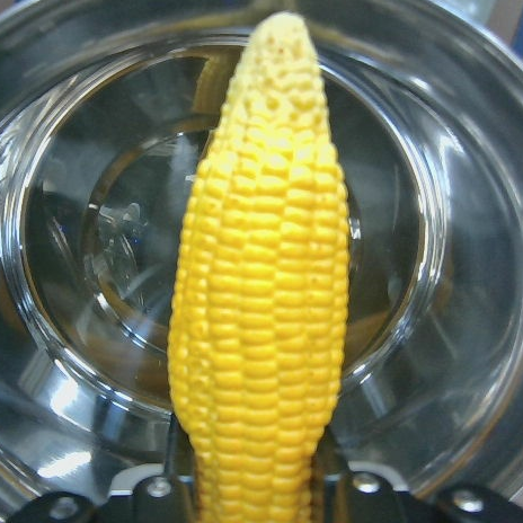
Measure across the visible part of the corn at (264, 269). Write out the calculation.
Actual span ≈ 4.7 cm
Endpoints: (179, 260), (347, 278)
Span in pixels = √((347 - 179)² + (278 - 260)²) = 169 px
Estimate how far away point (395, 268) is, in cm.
25.1
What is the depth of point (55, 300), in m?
0.260
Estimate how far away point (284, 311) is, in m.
0.120
